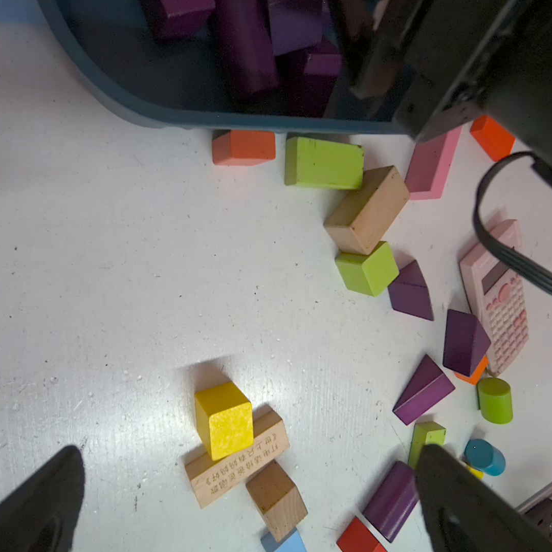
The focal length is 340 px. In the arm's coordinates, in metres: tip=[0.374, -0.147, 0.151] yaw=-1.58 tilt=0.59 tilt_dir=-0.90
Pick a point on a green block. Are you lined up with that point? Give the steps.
Green block: pixel (323, 163)
Spot straight below the gripper: (150, 336)
Error right in the picture ≈ 0.117 m
Error up in the picture ≈ 0.104 m
Picture right, in the arm's axes = (cos(yaw), sin(yaw)) = (cos(-1.58), sin(-1.58)) = (-0.009, -1.000)
Picture up, in the arm's axes = (-sin(yaw), cos(yaw)) = (1.000, -0.009)
Move = error right * picture right + error up * picture up = 0.117 * (-0.009, -1.000) + 0.104 * (1.000, -0.009) = (0.103, -0.118) m
Target = tip + move = (0.374, -0.147) + (0.103, -0.118) = (0.477, -0.265) m
Distance to move = sqrt(0.103^2 + (-0.118)^2) = 0.157 m
Lined up (within 0.02 m)? 0.157 >= 0.02, so no
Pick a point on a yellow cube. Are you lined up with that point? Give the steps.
Yellow cube: pixel (224, 419)
Spot straight below the gripper: (150, 336)
Error right in the picture ≈ 0.037 m
Error up in the picture ≈ -0.047 m
Picture right, in the arm's axes = (cos(yaw), sin(yaw)) = (cos(-1.58), sin(-1.58)) = (-0.009, -1.000)
Picture up, in the arm's axes = (-sin(yaw), cos(yaw)) = (1.000, -0.009)
Move = error right * picture right + error up * picture up = 0.037 * (-0.009, -1.000) + (-0.047) * (1.000, -0.009) = (-0.047, -0.037) m
Target = tip + move = (0.374, -0.147) + (-0.047, -0.037) = (0.327, -0.184) m
Distance to move = sqrt((-0.047)^2 + (-0.037)^2) = 0.060 m
Lined up (within 0.02 m)? 0.060 >= 0.02, so no
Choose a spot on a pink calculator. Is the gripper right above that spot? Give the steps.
Pink calculator: pixel (498, 299)
Spot straight below the gripper: (150, 336)
Error right in the picture ≈ 0.346 m
Error up in the picture ≈ -0.007 m, ignoring height (the point only appears above the landing spot because of the viewpoint)
Picture right, in the arm's axes = (cos(yaw), sin(yaw)) = (cos(-1.58), sin(-1.58)) = (-0.009, -1.000)
Picture up, in the arm's axes = (-sin(yaw), cos(yaw)) = (1.000, -0.009)
Move = error right * picture right + error up * picture up = 0.346 * (-0.009, -1.000) + (-0.007) * (1.000, -0.009) = (-0.010, -0.346) m
Target = tip + move = (0.374, -0.147) + (-0.010, -0.346) = (0.364, -0.493) m
Distance to move = sqrt((-0.010)^2 + (-0.346)^2) = 0.346 m
Lined up (within 0.02 m)? 0.346 >= 0.02, so no
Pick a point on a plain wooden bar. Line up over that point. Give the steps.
Plain wooden bar: pixel (237, 465)
Spot straight below the gripper: (150, 336)
Error right in the picture ≈ 0.053 m
Error up in the picture ≈ -0.090 m
Picture right, in the arm's axes = (cos(yaw), sin(yaw)) = (cos(-1.58), sin(-1.58)) = (-0.009, -1.000)
Picture up, in the arm's axes = (-sin(yaw), cos(yaw)) = (1.000, -0.009)
Move = error right * picture right + error up * picture up = 0.053 * (-0.009, -1.000) + (-0.090) * (1.000, -0.009) = (-0.090, -0.052) m
Target = tip + move = (0.374, -0.147) + (-0.090, -0.052) = (0.284, -0.199) m
Distance to move = sqrt((-0.090)^2 + (-0.052)^2) = 0.104 m
Lined up already (within 0.02 m)? 0.104 >= 0.02, so no
